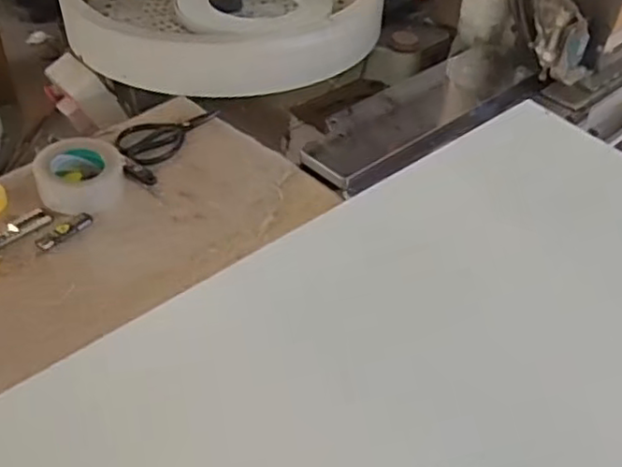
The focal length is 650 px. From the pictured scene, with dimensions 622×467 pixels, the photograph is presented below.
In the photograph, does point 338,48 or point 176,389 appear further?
point 338,48

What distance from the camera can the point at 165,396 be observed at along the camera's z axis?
654mm

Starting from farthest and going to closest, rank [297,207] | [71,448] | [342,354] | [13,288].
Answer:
[297,207], [13,288], [342,354], [71,448]

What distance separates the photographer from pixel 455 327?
0.745 metres

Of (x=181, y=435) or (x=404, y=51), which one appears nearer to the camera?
(x=181, y=435)

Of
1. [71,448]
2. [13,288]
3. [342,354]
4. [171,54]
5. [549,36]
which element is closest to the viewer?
[71,448]

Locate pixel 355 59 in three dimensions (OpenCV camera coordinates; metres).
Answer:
(0.093, -0.360, 1.387)

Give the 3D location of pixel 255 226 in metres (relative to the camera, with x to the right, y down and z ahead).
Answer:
(-0.077, -0.010, 0.913)

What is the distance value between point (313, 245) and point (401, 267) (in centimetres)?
10.9

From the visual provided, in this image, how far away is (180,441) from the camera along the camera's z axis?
63.8cm

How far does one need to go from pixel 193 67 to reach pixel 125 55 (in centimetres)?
13.2

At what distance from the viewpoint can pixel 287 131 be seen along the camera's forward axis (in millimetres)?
1771

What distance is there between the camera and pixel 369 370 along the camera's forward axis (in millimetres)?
696

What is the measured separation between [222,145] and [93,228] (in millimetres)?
251

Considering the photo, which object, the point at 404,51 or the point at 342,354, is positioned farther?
the point at 404,51

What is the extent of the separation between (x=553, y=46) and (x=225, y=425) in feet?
2.940

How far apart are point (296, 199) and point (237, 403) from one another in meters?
0.377

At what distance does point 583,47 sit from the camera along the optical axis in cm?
112.0

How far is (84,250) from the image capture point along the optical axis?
883mm

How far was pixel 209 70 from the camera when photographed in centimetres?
133.8

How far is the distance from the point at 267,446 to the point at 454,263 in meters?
0.320

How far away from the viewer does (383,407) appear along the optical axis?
2.247 feet

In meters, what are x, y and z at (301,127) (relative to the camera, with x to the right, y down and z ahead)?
(-0.026, -0.281, 1.771)
